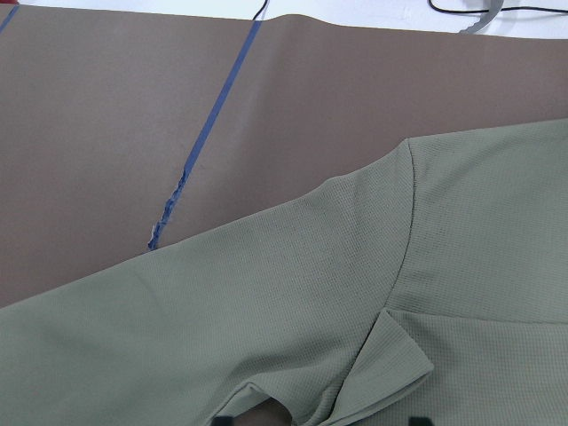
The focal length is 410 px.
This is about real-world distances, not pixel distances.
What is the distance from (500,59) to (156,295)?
1.207 ft

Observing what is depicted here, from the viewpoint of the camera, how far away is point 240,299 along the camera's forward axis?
12.93 inches

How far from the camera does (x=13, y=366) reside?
351mm

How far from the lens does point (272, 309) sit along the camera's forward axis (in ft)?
1.047

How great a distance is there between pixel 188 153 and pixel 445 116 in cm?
24.1

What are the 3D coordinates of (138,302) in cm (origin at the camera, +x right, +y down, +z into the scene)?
(-12.5, 7.7, 34.8)

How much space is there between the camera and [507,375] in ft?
0.863

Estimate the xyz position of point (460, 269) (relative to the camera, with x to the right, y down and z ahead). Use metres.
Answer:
(0.128, 0.042, 0.300)

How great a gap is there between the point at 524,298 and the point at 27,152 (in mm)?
505

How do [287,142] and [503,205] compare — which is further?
[287,142]

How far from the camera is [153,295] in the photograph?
34.8 cm

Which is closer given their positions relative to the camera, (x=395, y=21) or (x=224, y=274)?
(x=224, y=274)

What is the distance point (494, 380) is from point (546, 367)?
3.3 cm

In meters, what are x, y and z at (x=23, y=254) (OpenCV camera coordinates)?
(-0.257, 0.042, 0.402)

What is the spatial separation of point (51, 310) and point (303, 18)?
384mm

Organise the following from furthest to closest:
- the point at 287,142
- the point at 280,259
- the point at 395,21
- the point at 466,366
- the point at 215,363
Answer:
the point at 395,21
the point at 287,142
the point at 280,259
the point at 215,363
the point at 466,366

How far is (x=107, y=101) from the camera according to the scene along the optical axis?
0.465 m

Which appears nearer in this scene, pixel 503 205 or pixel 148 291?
pixel 503 205

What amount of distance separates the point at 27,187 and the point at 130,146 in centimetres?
12.2

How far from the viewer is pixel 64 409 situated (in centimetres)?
32.3

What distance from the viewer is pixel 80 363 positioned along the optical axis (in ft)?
1.105

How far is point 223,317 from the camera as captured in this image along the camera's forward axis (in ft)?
1.068

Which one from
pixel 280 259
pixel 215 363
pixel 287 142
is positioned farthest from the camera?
pixel 287 142
